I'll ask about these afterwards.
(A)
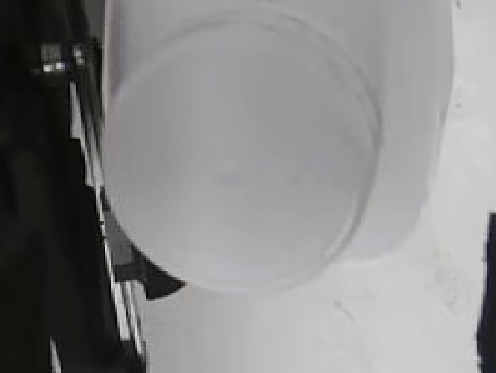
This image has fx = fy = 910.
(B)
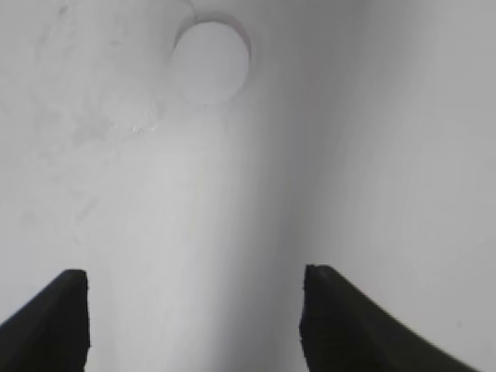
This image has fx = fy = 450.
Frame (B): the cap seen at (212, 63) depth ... 9 inches.
